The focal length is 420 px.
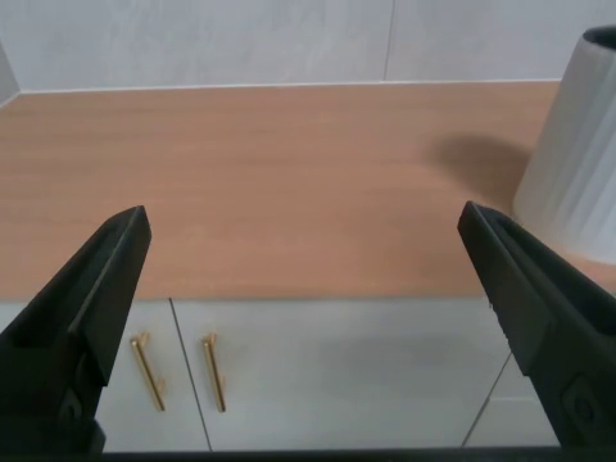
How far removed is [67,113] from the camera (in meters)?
0.75

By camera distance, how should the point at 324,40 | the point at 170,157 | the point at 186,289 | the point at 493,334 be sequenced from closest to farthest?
the point at 186,289 < the point at 493,334 < the point at 170,157 < the point at 324,40

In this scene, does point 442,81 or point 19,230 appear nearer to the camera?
point 19,230

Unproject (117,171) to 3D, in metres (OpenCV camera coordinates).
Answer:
(-0.277, -0.087, 0.580)

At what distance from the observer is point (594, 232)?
0.43 metres

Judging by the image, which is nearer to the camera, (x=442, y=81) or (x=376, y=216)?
(x=376, y=216)

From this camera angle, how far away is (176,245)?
0.45m

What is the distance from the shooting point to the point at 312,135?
26.96 inches

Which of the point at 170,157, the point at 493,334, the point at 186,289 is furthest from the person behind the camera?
the point at 170,157

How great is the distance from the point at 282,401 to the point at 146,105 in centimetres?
59.6

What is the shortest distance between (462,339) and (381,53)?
0.61 m

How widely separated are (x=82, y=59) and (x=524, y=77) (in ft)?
3.04

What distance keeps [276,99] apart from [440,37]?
35.2 cm

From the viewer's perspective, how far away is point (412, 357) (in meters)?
0.51

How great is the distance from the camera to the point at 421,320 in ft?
1.50

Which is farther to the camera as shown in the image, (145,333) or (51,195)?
(51,195)

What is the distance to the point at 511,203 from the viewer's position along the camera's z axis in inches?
21.07

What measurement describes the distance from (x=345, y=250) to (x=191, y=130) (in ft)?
1.29

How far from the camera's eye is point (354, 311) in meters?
0.43

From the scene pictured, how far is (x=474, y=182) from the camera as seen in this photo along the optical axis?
1.889ft

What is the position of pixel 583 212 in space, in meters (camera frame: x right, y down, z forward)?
(0.272, -0.018, 0.426)

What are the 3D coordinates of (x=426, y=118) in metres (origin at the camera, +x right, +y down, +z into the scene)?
(0.209, -0.200, 0.753)

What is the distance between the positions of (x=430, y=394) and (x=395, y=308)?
20.9 centimetres
